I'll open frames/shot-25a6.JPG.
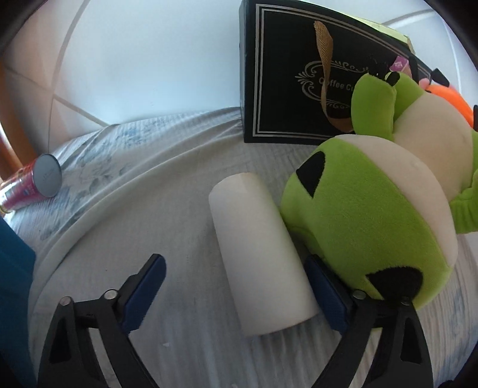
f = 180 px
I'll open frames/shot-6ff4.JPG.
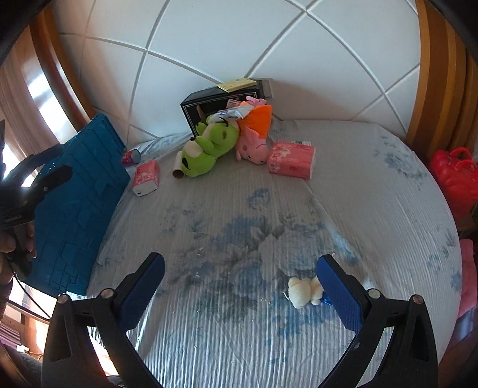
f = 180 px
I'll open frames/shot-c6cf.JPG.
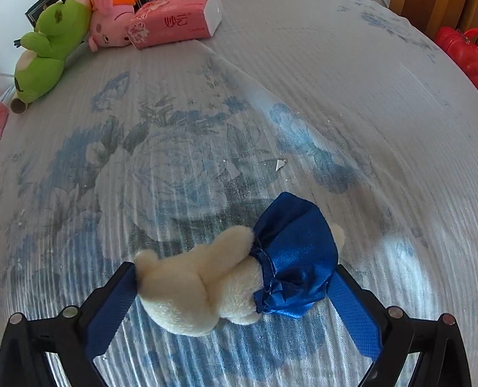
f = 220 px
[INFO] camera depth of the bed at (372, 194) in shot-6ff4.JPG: 15 inches
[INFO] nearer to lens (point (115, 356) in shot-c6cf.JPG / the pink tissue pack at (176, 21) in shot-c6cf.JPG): Point (115, 356) in shot-c6cf.JPG
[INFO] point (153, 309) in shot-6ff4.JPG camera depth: 13 inches
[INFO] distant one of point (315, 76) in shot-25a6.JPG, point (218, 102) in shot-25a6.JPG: Point (218, 102) in shot-25a6.JPG
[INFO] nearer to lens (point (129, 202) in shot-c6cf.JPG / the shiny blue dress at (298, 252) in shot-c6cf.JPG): The shiny blue dress at (298, 252) in shot-c6cf.JPG
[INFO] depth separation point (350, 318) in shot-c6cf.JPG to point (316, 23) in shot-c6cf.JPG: 7 inches
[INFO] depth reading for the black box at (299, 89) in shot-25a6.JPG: 6 inches
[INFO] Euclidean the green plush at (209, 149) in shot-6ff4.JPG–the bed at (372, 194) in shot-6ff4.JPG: 18 inches
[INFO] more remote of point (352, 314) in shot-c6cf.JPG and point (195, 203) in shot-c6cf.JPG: Point (195, 203) in shot-c6cf.JPG
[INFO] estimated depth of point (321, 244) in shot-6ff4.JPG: 14 inches
